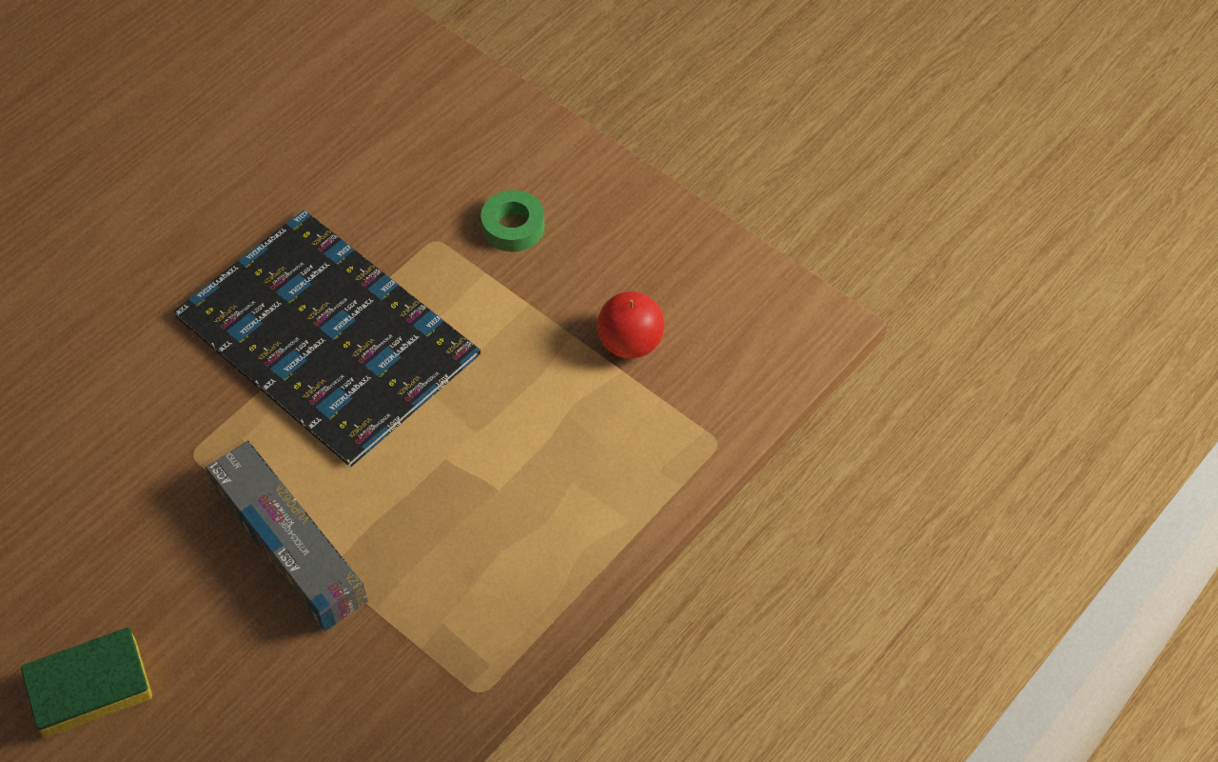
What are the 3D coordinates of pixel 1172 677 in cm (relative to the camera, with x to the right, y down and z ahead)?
(76.2, 40.1, 234.8)

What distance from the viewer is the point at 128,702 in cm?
141.2

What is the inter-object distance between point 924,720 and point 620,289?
3.102ft

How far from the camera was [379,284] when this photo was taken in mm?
1640

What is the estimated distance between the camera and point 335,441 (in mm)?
1547

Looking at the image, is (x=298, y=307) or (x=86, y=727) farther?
(x=298, y=307)

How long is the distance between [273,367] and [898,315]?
1316 mm

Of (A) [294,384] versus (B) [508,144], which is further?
(B) [508,144]

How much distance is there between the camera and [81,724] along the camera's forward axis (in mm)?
1409

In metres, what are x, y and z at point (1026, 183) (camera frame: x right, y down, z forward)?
(0.674, -0.319, 2.808)

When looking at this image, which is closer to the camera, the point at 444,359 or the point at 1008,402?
the point at 444,359

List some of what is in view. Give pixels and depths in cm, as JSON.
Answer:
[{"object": "sponge", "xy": [86, 682], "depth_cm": 140.6}]

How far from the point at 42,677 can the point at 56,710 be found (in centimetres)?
3.2

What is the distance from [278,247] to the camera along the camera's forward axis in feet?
5.453

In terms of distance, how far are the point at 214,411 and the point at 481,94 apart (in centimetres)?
44.4

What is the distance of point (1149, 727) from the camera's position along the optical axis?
2.309 metres

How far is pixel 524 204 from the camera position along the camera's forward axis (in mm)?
1681

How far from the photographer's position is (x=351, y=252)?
1659 mm
